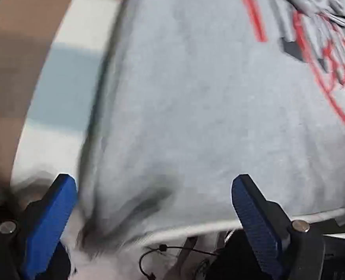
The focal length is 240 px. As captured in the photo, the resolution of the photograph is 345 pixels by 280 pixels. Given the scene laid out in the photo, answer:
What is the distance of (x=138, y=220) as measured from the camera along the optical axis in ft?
0.434

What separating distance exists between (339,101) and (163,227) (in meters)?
0.285

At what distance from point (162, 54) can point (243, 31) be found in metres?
0.104

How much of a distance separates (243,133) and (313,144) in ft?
0.320

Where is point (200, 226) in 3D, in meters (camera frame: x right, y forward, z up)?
(0.017, 0.135, -0.051)

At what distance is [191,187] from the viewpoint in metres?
0.148

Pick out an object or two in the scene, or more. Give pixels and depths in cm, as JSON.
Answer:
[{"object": "large grey sweatshirt", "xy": [212, 91], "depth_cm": 17.6}]

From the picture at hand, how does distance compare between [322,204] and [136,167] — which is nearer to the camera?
[136,167]

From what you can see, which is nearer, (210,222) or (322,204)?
(210,222)

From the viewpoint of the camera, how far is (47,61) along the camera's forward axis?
141mm

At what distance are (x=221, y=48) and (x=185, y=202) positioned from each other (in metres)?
0.130

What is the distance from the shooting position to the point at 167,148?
14.9cm

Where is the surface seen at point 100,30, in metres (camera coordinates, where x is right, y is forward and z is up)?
(-0.053, 0.163, 0.082)

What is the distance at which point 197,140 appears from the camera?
15.8cm

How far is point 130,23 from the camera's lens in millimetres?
164

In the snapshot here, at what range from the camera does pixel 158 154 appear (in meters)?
0.147

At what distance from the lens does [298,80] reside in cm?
23.4
